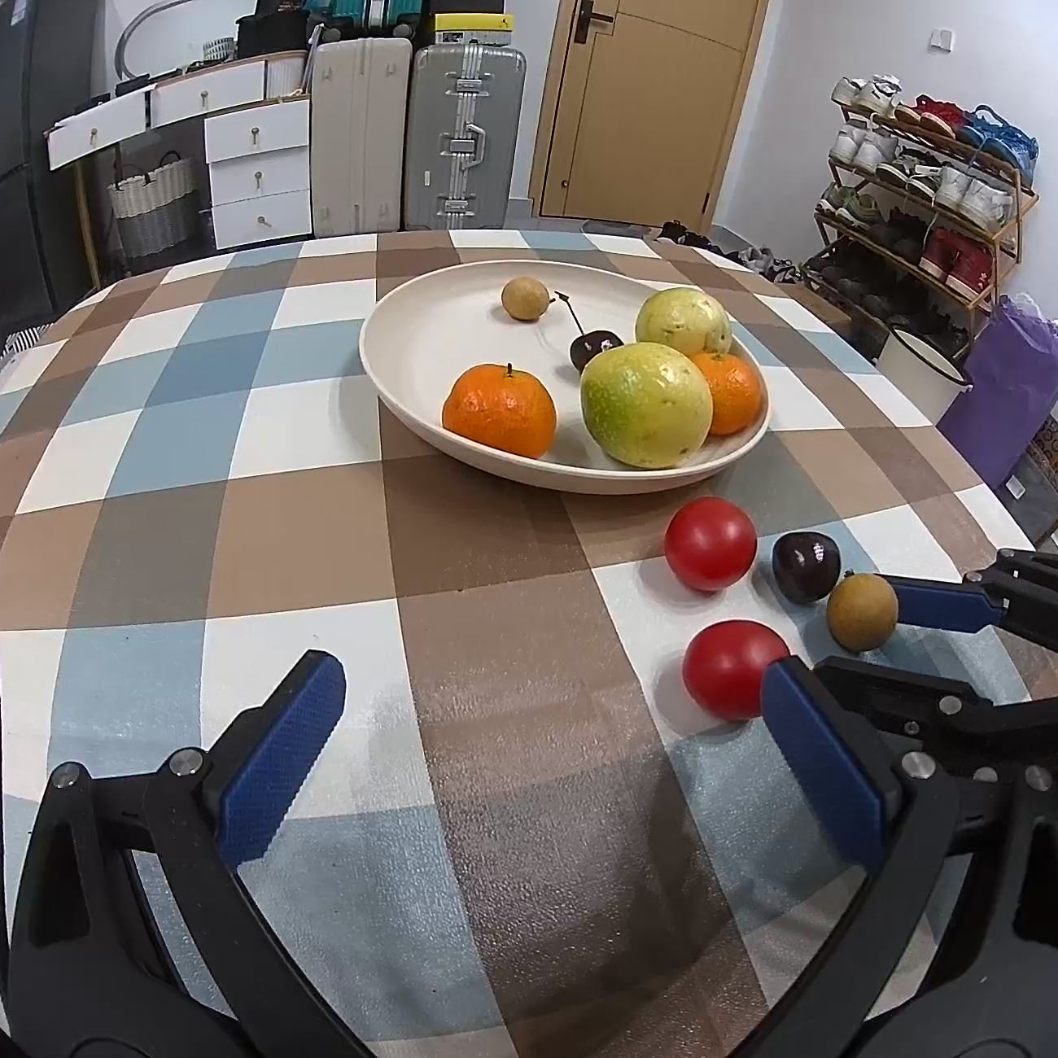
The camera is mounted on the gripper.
If the arm on the image's left takes whichever of the two is further left, which does it take, the red fruit at (709, 534) or the orange at (496, 405)? -> the orange
In a left-right mirrored copy of the photo, which side of the orange at (496, 405) is the red fruit at (709, 534) on, right or left? -> left
